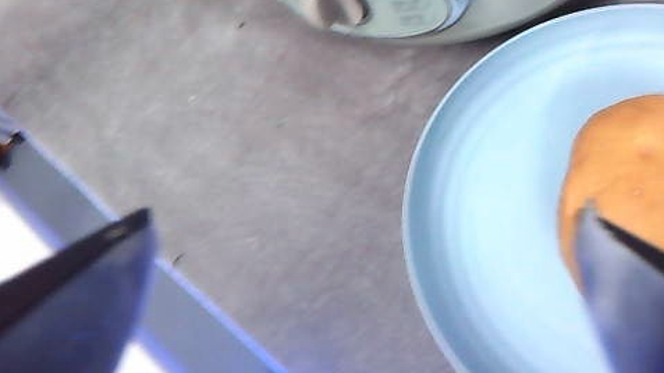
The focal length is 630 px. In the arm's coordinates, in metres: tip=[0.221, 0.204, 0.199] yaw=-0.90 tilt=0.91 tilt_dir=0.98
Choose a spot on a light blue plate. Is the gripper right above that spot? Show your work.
Light blue plate: pixel (499, 299)
Where the gripper would land: (505, 338)
Offset right in the picture: about -0.001 m
Offset up in the picture: about 0.018 m
Picture right, in the arm's axes = (cos(yaw), sin(yaw)) = (cos(-0.90), sin(-0.90)) = (0.622, -0.783)
Picture up, in the arm's axes = (-sin(yaw), cos(yaw)) = (0.783, 0.622)
Move = offset right * picture right + offset up * picture up = -0.001 * (0.622, -0.783) + 0.018 * (0.783, 0.622) = (0.013, 0.012) m
Goal = tip + move = (0.221, 0.204) + (0.013, 0.012) = (0.234, 0.216) m
Distance to move = sqrt(0.013^2 + 0.012^2) = 0.018 m
Lined up (within 0.02 m)? 0.018 < 0.02, so yes
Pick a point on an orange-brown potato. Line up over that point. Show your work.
Orange-brown potato: pixel (643, 157)
Where the gripper would land: (505, 338)
Offset right in the picture: about 0.068 m
Offset up in the picture: about 0.056 m
Picture right, in the arm's axes = (cos(yaw), sin(yaw)) = (cos(-0.90), sin(-0.90)) = (0.622, -0.783)
Picture up, in the arm's axes = (-sin(yaw), cos(yaw)) = (0.783, 0.622)
Move = offset right * picture right + offset up * picture up = 0.068 * (0.622, -0.783) + 0.056 * (0.783, 0.622) = (0.086, -0.018) m
Goal = tip + move = (0.221, 0.204) + (0.086, -0.018) = (0.307, 0.186) m
Distance to move = sqrt(0.086^2 + (-0.018)^2) = 0.088 m
Lined up already (within 0.02 m)? 0.088 >= 0.02, so no
